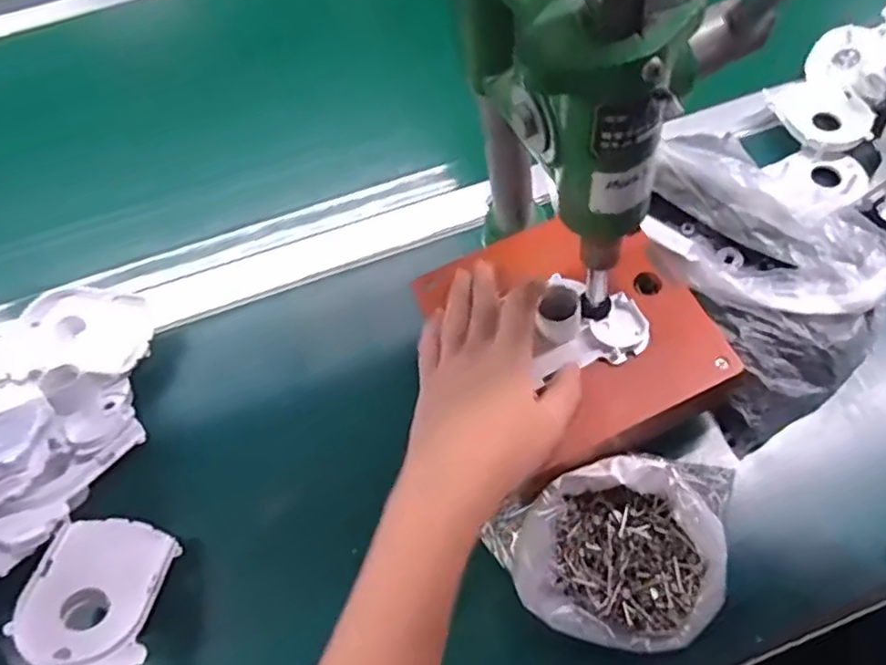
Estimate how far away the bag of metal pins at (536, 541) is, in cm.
36.8
